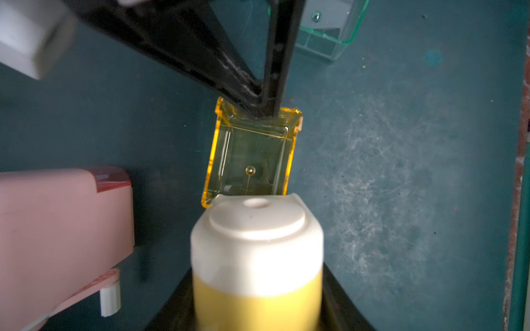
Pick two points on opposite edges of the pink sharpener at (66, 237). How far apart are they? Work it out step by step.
True span ≈ 7.6 cm
Edges: (66, 169), (66, 307)
Span in pixels = 307 − 169 = 138 px
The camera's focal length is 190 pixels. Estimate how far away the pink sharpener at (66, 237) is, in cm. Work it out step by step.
Depth = focal length × true span ÷ span in pixels = 190 × 7.6 ÷ 138 = 10.5 cm
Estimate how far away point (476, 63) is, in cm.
11.9
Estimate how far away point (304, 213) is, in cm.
7.7
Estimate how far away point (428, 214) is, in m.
0.124
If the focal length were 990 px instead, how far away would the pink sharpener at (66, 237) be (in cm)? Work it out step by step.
Depth = focal length × true span ÷ span in pixels = 990 × 7.6 ÷ 138 = 54.5 cm
